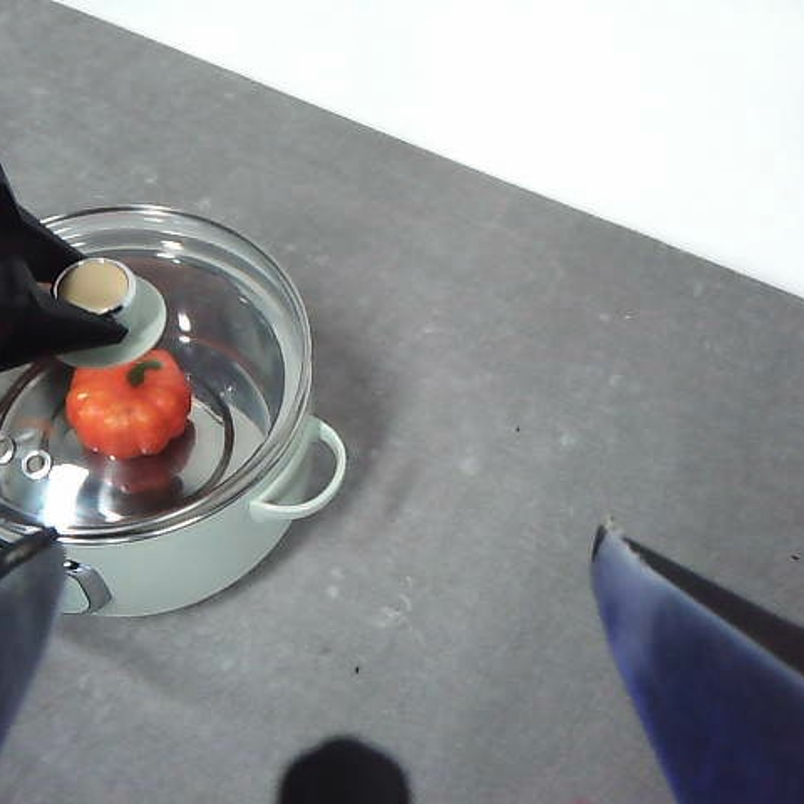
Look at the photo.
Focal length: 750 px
Work out how far left or right the orange pumpkin @ (129, 404) is from the claw. Reply in plain English.

Relative to the jaws, the side-to-side position of the orange pumpkin @ (129, 404) is 12.9 centimeters left.

Is the fingertip distance to the pot @ (203, 536) shorter than 21 centimeters?

Nope.

Forward distance along the approach axis, fingertips to the orange pumpkin @ (129, 404)? Reply in plain English.

The forward distance from the fingertips along the approach axis to the orange pumpkin @ (129, 404) is 33.9 centimeters.

Which way, and how far, should the hand shift sideways to be centered on the lid @ (237, 335)? Reply in plain English.

Laterally, the lid @ (237, 335) lies away from the gripper tips by 6.6 centimeters left.

Please tell me the depth of the lid @ (237, 335) as seen from the camera. Reply in plain English.

The camera's distance to the lid @ (237, 335) comes out to 53.5 centimeters.

